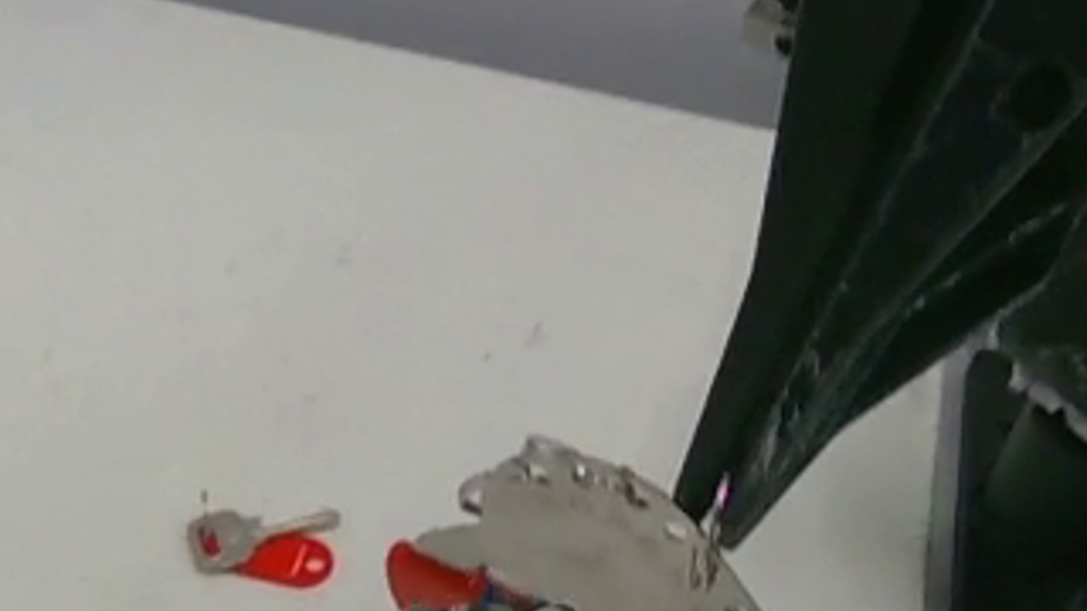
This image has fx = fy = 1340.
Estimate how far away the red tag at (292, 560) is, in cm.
45.7
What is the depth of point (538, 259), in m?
0.592
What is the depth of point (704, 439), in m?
0.206
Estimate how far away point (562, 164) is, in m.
0.648
